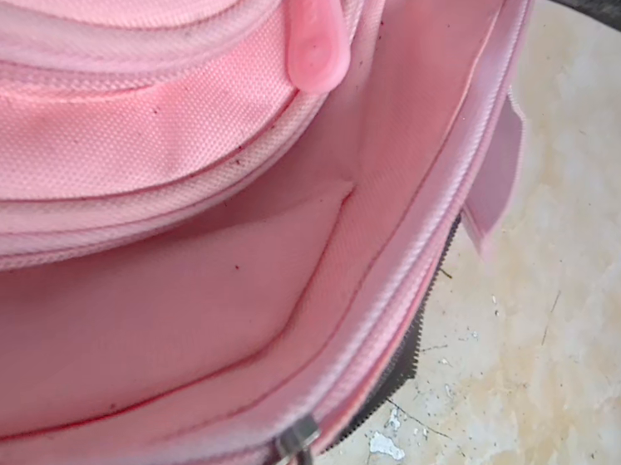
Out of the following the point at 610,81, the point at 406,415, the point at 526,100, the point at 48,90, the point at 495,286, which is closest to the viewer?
the point at 48,90

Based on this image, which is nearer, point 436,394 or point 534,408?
point 436,394

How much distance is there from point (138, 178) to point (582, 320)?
31.2 cm

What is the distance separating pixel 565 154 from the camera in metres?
0.354

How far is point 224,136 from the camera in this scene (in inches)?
5.00

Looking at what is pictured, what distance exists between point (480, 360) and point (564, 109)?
16.5 centimetres

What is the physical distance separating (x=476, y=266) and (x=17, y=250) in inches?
9.45

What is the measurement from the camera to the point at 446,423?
27.0 centimetres

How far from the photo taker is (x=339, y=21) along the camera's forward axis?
14.2 centimetres

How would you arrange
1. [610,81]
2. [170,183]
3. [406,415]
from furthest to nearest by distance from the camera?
[610,81] > [406,415] > [170,183]

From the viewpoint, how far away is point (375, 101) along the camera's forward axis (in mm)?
146

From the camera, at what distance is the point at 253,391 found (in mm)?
93

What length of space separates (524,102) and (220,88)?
25.3 centimetres

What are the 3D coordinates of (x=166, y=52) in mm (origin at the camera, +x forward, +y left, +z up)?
(110, 30, 34)

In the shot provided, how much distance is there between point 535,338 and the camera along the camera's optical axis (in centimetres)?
31.9

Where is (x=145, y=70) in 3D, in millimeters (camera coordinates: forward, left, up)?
(108, 33, 30)

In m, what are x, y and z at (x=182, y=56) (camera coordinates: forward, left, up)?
(0.114, 0.027, 0.034)

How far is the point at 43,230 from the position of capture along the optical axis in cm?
9.8

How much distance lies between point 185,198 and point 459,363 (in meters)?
0.198

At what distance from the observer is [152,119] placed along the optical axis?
113mm

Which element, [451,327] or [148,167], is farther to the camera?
[451,327]

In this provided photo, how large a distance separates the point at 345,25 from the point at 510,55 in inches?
1.62

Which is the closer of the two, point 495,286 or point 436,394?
point 436,394
